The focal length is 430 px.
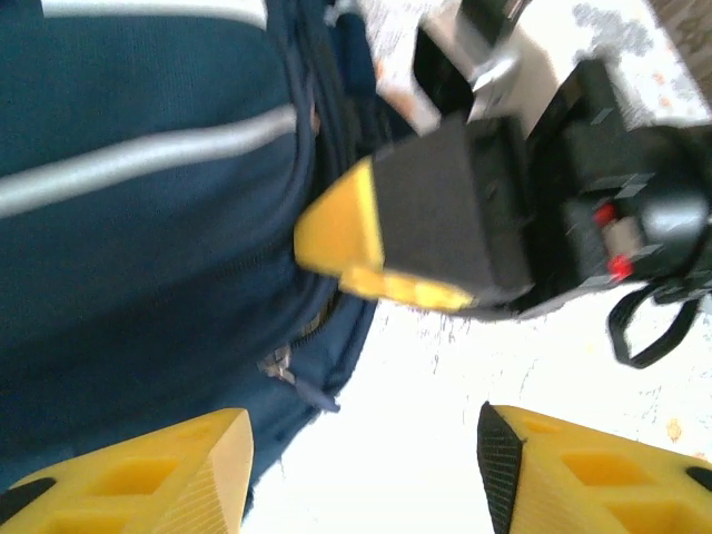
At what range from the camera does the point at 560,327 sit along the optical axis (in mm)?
357

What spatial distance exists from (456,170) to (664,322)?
37.6 centimetres

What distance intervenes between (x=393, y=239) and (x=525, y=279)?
0.139 feet

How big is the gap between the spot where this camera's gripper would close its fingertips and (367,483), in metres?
0.203

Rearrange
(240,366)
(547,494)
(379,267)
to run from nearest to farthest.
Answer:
1. (547,494)
2. (379,267)
3. (240,366)

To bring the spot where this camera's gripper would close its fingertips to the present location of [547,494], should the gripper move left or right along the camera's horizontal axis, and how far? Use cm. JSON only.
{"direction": "right", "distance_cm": 2.5}

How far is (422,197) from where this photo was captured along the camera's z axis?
13.5cm

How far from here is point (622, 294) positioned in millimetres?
392

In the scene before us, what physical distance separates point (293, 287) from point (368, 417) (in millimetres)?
155

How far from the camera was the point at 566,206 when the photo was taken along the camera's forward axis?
118mm

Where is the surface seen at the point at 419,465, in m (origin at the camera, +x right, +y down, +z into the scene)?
(0.040, 0.130, 0.284)

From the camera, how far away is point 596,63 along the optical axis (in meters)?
0.122

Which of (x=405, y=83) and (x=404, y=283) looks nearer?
(x=404, y=283)

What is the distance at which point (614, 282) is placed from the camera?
0.117 m

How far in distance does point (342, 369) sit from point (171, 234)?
102mm

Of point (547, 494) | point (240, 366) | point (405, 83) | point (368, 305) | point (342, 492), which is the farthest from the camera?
point (405, 83)

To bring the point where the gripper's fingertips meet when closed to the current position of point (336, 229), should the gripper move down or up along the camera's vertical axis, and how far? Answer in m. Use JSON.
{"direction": "up", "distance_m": 0.047}

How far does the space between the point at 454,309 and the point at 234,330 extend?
81mm

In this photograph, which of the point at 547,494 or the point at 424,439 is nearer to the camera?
the point at 547,494

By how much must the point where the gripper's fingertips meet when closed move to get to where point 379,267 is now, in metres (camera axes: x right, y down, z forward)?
(0.004, -0.034, 0.037)

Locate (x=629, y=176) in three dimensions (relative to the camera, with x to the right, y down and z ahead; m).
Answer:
(0.071, -0.024, 0.112)

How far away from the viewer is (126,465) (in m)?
0.069

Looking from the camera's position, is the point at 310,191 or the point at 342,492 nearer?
the point at 310,191

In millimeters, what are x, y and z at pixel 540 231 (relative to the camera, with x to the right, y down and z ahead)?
(55, -11, 133)

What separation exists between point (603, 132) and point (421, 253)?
0.194 ft

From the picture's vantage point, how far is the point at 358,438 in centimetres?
27.6

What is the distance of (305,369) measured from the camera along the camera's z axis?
0.192 meters
